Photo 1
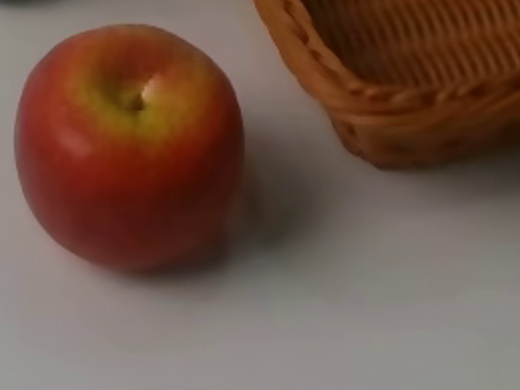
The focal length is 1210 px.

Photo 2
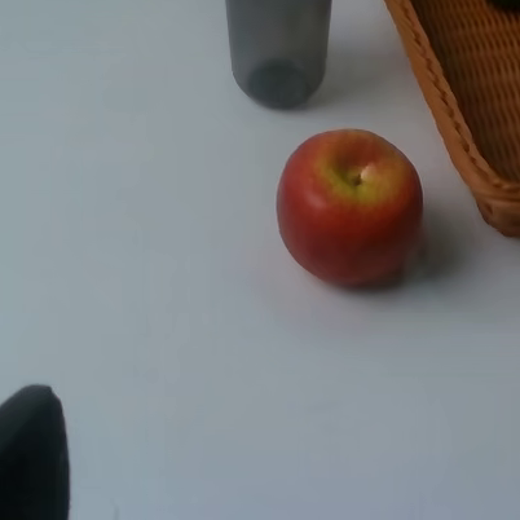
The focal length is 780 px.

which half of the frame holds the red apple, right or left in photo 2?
right
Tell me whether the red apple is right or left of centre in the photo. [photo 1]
left
